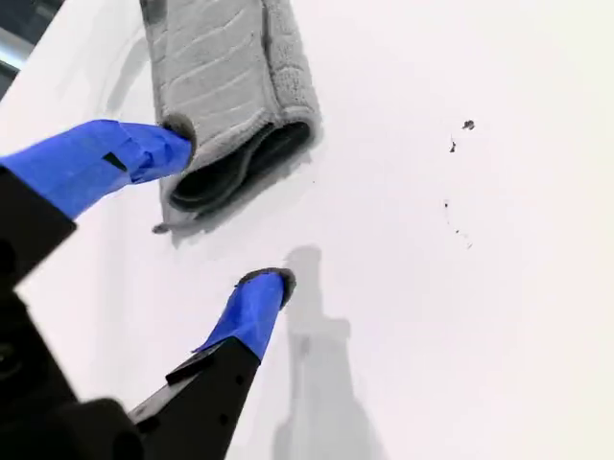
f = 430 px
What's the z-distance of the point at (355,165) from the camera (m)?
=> 0.152 m.
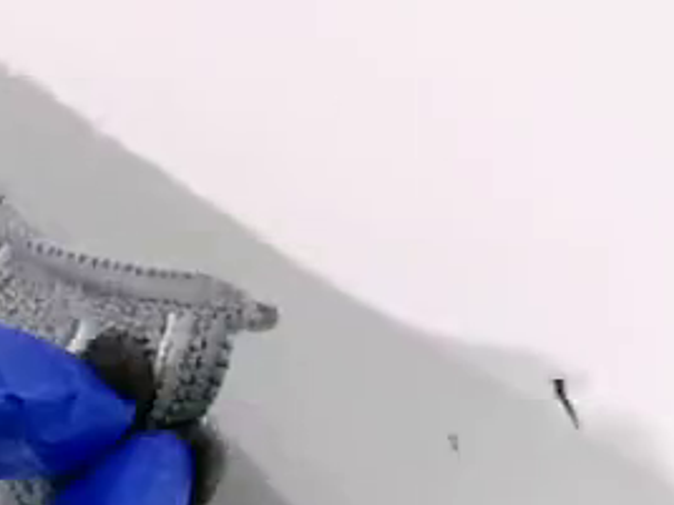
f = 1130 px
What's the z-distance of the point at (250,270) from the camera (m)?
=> 0.217 m.
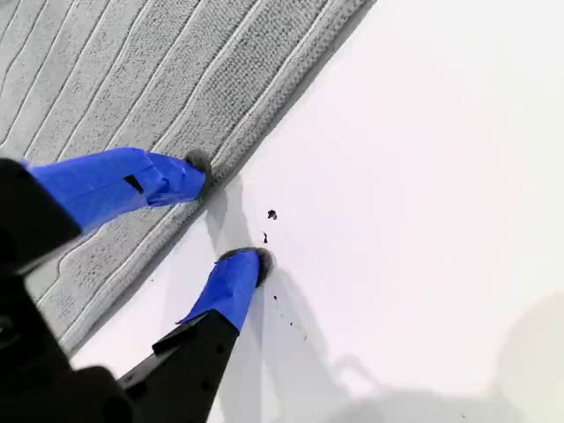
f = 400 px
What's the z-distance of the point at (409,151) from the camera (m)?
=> 0.109 m.
